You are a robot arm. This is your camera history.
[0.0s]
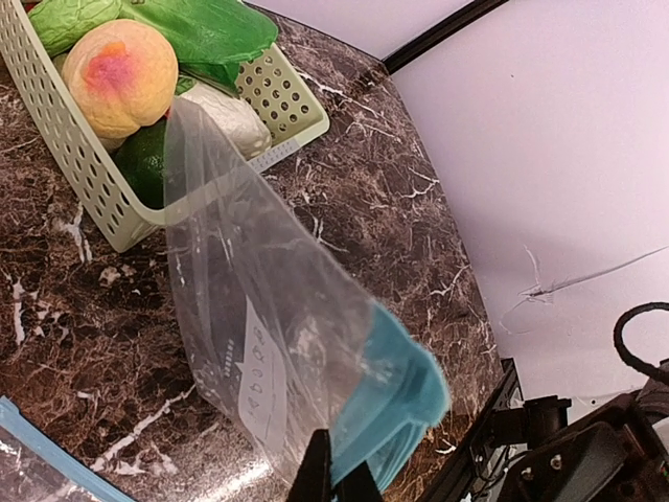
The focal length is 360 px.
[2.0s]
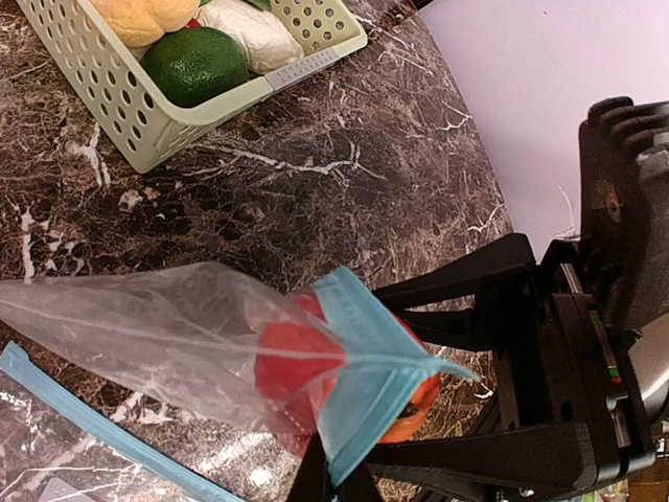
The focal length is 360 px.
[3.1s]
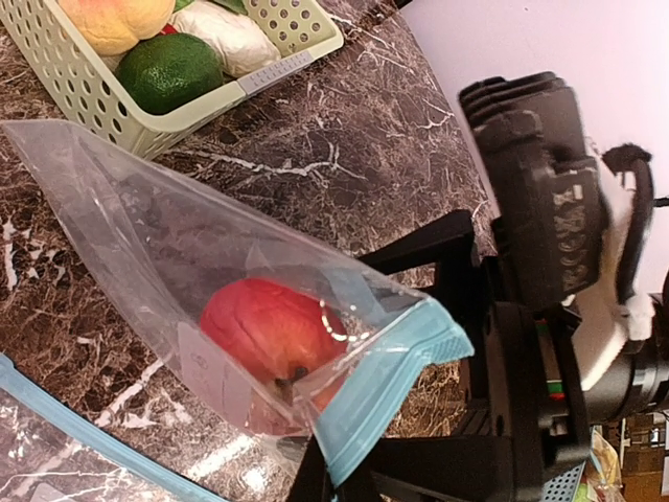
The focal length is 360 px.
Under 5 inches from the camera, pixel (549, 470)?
yes

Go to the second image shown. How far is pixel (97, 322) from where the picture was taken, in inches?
6.5 inches.

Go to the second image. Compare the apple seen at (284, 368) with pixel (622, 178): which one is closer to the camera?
Pixel (622, 178) is nearer the lens.

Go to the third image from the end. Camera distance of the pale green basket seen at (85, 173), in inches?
Around 7.2 inches.

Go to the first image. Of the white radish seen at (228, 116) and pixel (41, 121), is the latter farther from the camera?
no

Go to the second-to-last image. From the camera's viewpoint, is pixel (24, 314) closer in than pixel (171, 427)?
yes

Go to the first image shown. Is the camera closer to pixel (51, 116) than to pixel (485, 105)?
yes

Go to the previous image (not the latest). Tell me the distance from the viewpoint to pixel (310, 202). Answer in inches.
11.5 inches or so.

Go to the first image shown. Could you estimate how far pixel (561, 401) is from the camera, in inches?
Looks like 16.6 inches.

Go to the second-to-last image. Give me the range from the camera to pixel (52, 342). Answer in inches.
Approximately 5.9 inches.

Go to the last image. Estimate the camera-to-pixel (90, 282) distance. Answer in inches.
6.9 inches from the camera.

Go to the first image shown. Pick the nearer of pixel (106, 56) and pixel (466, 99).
Pixel (106, 56) sits closer.

